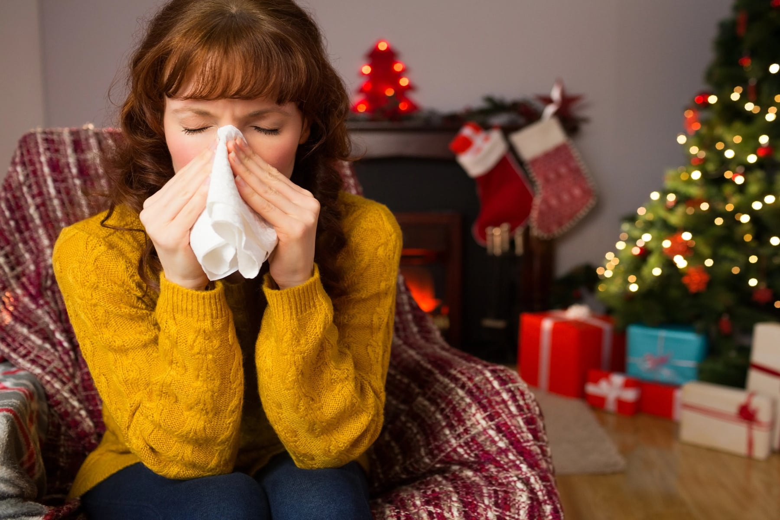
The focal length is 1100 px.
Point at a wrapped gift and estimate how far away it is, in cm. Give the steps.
Pixel: (564, 349)
Edge pixels: (518, 363), (612, 332)
Apparent size = sqrt((612 - 518)**2 + (363 - 332)**2) = 99 px
Actual size ~ 27.6 cm
Depth = focal length * actual size / apparent size = 1100 * 27.6 / 99 = 306.7 cm
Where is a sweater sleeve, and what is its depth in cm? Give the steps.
Pixel: (332, 351)
Edge pixels: (300, 465), (372, 213)
Apparent size = sqrt((372 - 300)**2 + (465 - 213)**2) = 262 px
Actual size ~ 40.2 cm
Depth = focal length * actual size / apparent size = 1100 * 40.2 / 262 = 168.8 cm
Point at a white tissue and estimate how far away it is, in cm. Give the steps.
Pixel: (230, 223)
Edge pixels: (221, 128), (235, 271)
Apparent size = sqrt((235 - 221)**2 + (271 - 128)**2) = 144 px
Actual size ~ 20.8 cm
Depth = focal length * actual size / apparent size = 1100 * 20.8 / 144 = 158.9 cm
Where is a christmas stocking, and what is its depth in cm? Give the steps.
Pixel: (493, 178)
Edge pixels: (471, 122), (513, 232)
Apparent size = sqrt((513 - 471)**2 + (232 - 122)**2) = 118 px
Actual size ~ 36.0 cm
Depth = focal length * actual size / apparent size = 1100 * 36.0 / 118 = 335.6 cm
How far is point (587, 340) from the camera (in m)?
3.023
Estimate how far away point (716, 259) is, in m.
2.930
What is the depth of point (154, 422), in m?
1.643
